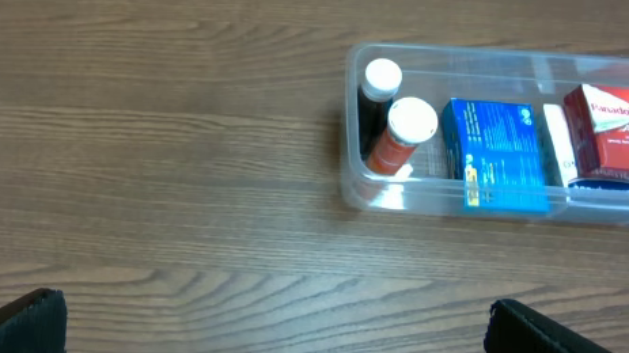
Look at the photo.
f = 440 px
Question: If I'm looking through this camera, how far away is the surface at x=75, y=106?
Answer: 43.1 centimetres

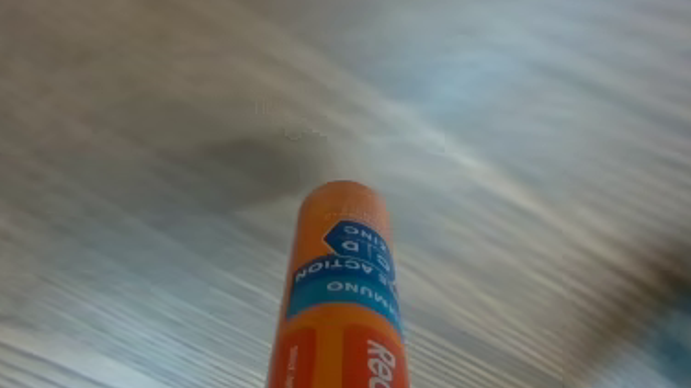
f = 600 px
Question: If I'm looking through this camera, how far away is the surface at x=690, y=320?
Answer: 26.0 centimetres

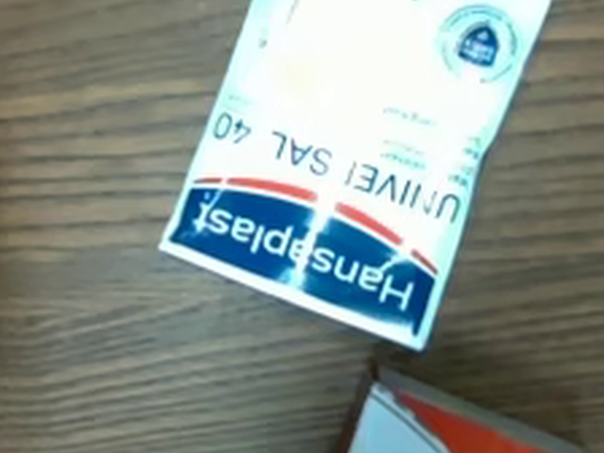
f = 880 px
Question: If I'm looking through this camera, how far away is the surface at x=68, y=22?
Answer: 28.6 centimetres

